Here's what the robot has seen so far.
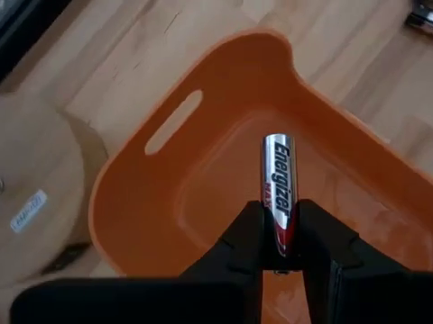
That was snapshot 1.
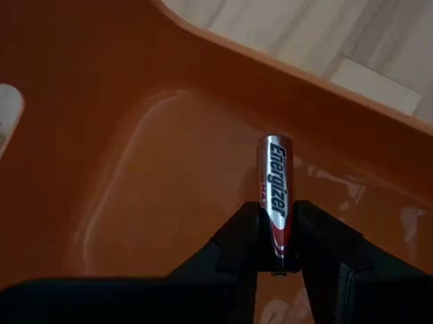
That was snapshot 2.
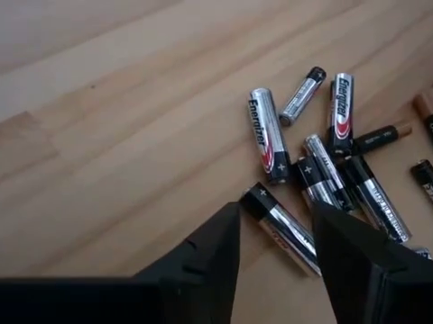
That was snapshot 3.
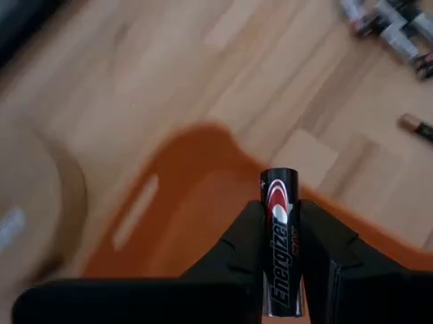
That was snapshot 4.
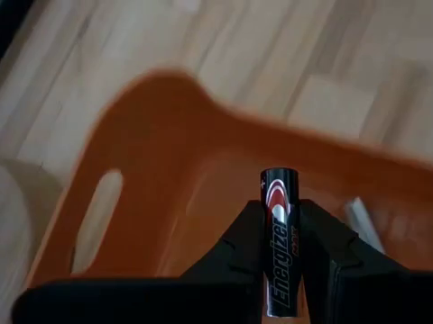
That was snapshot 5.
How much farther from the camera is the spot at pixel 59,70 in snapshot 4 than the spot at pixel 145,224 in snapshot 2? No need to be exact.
130 millimetres
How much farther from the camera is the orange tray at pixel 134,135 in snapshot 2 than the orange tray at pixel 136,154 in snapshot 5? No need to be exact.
23 millimetres
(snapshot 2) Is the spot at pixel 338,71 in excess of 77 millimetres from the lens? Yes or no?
yes
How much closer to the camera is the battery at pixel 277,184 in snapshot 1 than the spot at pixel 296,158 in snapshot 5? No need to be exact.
52 millimetres
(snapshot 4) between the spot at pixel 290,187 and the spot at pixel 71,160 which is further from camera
the spot at pixel 71,160
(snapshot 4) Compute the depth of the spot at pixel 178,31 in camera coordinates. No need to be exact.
approx. 275 millimetres
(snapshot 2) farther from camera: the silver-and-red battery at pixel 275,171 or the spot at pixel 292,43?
the spot at pixel 292,43
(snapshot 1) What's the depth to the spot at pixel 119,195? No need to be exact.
approx. 168 millimetres
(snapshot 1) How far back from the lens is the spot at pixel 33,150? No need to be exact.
approx. 222 millimetres
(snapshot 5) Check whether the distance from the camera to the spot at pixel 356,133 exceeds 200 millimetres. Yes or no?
no
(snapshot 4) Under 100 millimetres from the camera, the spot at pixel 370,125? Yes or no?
no
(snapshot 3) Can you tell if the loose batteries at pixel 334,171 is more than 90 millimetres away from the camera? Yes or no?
yes
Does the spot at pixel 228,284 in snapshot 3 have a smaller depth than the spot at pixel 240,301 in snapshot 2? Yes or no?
no
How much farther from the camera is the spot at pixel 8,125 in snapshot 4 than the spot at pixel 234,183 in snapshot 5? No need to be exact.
65 millimetres
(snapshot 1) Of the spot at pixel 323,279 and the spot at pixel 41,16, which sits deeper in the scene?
the spot at pixel 41,16
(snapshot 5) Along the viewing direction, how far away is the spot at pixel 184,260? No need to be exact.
approx. 176 millimetres
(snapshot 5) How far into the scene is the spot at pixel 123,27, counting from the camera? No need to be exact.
approx. 234 millimetres
